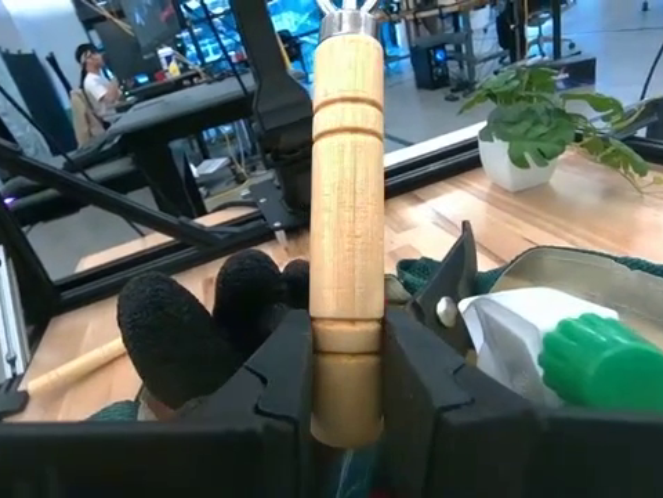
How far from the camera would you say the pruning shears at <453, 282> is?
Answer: About 18.1 cm from the camera.
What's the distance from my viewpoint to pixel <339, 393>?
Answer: 9.5 cm from the camera.
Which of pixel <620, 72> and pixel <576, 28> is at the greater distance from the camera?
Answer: My answer is pixel <576, 28>.
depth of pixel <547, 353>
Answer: 8.9 cm.
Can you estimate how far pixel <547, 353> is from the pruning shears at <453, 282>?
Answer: About 9.3 cm, straight-line.
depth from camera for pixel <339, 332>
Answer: Roughly 9.6 cm from the viewpoint.
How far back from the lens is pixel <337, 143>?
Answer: Roughly 10.1 cm.
